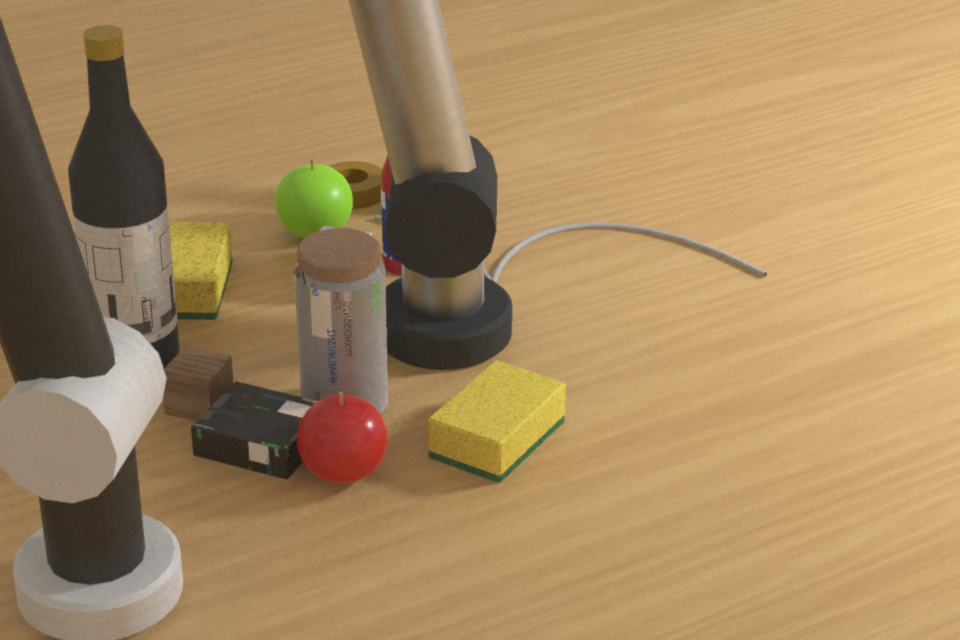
Is the spot at (610, 113) nearer to the camera than the sponge near (496, 421), or the other way round?
the sponge near (496, 421)
Depth to the block near (195, 382), please. Measure in metres.
1.65 m
What is the distance between the camera and the spot at (563, 336), in metres?
1.79 m
How far are the jar near (341, 316) and the sponge near (496, 421) from each other, in metres?
0.15 m
Estimate depth: the jar near (341, 316). Measure in metres.
1.60 m
